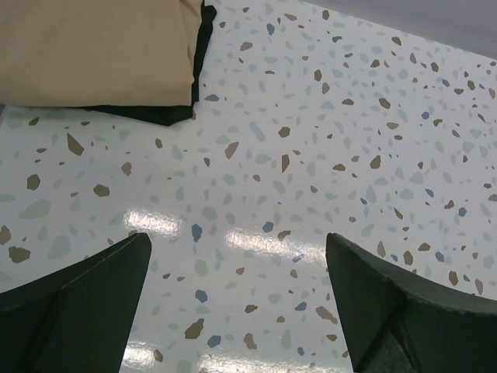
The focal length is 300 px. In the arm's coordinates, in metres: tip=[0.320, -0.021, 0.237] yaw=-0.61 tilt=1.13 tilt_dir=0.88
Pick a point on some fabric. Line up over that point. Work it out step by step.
Fabric: at (73, 52)
Where the gripper would land: (214, 262)
Offset right in the picture ≈ -0.166 m
Offset up in the picture ≈ 0.220 m
Picture right, in the arm's axes = (cos(yaw), sin(yaw)) = (cos(-0.61), sin(-0.61)) = (0.820, -0.573)
Picture up, in the arm's axes = (-sin(yaw), cos(yaw)) = (0.573, 0.820)
Move = offset right × picture right + offset up × picture up = -0.166 × (0.820, -0.573) + 0.220 × (0.573, 0.820) = (-0.010, 0.276) m
New position = tip + move = (0.320, -0.021) + (-0.010, 0.276) = (0.310, 0.255) m
Length of the move = √((-0.010)² + 0.276²) = 0.276 m
Lined up to begin with (within 0.02 m)? 0.276 ≥ 0.02, so no
